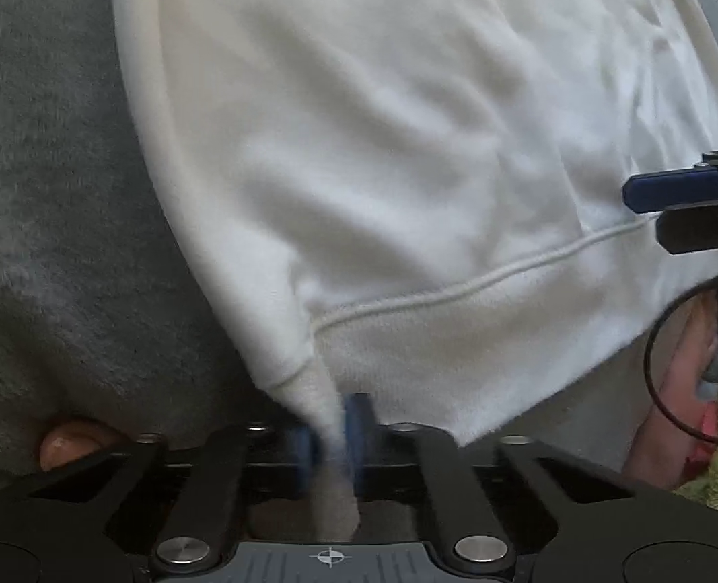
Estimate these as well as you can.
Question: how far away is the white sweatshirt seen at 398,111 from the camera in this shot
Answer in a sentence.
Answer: Along the camera's viewing axis, the white sweatshirt seen at 398,111 is 0.158 m out.

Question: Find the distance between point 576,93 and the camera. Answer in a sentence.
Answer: From the viewpoint of this photo, point 576,93 is 0.220 m away.

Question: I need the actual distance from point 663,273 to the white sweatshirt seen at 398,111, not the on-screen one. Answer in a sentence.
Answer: distance from point 663,273 to the white sweatshirt seen at 398,111 is roughly 0.208 m

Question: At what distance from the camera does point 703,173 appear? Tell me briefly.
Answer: Judging by eye, point 703,173 is 0.193 m from the camera.

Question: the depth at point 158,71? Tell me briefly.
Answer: The z-distance from the camera to point 158,71 is 0.110 m.

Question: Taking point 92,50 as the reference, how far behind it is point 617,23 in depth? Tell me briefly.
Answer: The extra depth of point 617,23 over point 92,50 is 0.146 m.

